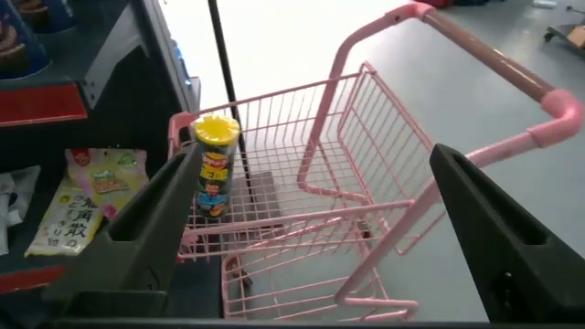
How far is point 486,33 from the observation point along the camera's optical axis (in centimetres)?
254.2

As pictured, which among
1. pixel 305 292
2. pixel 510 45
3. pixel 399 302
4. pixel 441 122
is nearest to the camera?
pixel 399 302

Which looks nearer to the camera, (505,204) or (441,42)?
(505,204)

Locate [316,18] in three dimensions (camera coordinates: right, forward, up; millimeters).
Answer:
(228, 2756, 1334)

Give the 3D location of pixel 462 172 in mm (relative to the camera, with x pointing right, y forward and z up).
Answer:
(58, 103, -3)

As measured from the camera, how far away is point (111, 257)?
0.072 meters

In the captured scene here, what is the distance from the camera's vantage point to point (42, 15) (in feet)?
1.414

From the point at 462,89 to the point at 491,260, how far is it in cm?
230.1

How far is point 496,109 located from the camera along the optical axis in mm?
1901

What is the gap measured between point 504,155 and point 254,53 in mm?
2216

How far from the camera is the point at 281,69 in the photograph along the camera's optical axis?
7.240 ft

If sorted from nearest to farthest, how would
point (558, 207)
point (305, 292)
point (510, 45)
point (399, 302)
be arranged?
point (399, 302)
point (305, 292)
point (558, 207)
point (510, 45)

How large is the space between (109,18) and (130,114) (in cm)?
29.5

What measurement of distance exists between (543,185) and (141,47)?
1.809m

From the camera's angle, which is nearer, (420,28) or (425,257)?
(425,257)

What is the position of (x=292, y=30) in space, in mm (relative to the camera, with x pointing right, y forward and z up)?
(10, 2586, 1149)

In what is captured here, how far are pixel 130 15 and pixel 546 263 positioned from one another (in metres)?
0.644

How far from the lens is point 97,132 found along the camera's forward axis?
0.754m

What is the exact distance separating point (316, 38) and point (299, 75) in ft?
1.820

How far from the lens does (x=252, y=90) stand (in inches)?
80.41

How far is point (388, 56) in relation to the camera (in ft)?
7.594

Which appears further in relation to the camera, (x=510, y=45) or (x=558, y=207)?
(x=510, y=45)

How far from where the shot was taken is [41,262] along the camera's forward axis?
64.0 cm
